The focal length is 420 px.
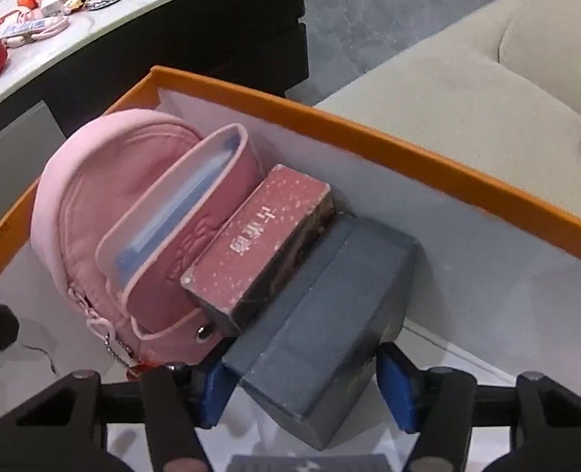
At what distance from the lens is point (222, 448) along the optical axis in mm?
178

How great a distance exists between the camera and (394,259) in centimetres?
14.8

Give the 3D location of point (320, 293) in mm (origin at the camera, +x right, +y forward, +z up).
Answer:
(10, 136, -19)

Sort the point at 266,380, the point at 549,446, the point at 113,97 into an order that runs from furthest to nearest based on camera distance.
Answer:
the point at 113,97 → the point at 266,380 → the point at 549,446

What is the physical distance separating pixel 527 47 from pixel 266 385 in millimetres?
377

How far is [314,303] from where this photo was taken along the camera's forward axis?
13.2 centimetres

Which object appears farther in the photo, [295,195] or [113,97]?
[113,97]

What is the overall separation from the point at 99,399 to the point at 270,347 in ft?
0.186

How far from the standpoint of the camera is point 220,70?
0.748 m

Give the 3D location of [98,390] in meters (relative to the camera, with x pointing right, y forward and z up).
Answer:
(-0.043, 0.081, -0.033)

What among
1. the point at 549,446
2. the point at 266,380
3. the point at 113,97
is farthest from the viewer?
the point at 113,97

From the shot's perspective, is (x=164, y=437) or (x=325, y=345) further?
(x=325, y=345)

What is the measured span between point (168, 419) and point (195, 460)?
15 millimetres

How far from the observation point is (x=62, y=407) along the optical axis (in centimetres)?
7.5

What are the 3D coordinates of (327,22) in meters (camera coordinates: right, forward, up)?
(0.108, 1.231, 0.696)

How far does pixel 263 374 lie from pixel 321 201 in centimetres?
6.7

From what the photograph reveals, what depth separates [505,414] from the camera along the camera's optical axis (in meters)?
0.078

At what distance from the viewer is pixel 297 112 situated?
14.9 cm

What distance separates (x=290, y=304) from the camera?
13.5 cm

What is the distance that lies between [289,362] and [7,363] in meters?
0.139

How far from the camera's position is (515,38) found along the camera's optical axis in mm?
326
